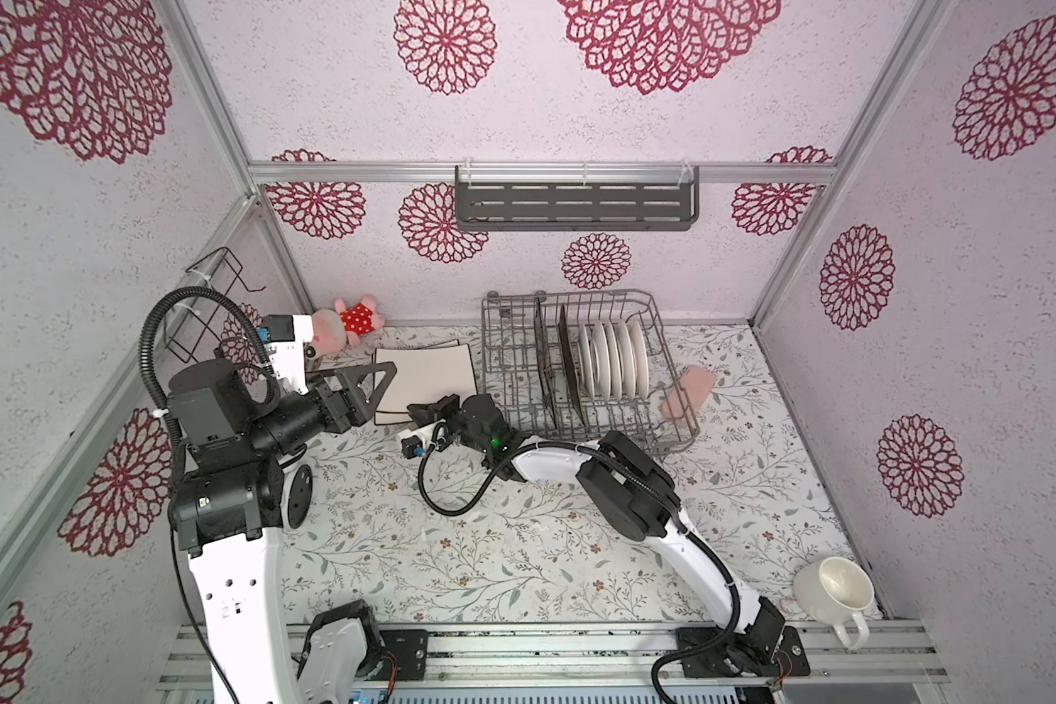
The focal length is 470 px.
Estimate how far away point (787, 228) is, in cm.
107.5
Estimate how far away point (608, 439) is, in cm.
65.8
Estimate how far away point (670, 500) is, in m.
0.64
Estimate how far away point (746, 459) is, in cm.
98.4
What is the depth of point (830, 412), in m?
1.01
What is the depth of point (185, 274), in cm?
78.7
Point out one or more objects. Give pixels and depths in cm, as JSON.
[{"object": "pink sponge", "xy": [696, 381], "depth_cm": 109.6}, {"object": "white ceramic mug", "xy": [836, 590], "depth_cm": 80.3}]
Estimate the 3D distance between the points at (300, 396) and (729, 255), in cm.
102.1
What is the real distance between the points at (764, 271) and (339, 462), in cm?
110.1
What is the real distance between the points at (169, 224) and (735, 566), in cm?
112.5
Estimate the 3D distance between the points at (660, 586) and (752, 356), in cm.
63.7
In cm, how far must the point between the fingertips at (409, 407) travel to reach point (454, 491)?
19.1
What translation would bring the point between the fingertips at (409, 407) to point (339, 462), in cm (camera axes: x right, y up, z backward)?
-15.6, -11.8, -3.8
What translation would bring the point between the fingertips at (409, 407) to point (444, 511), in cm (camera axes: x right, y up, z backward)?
9.0, -17.3, 12.2
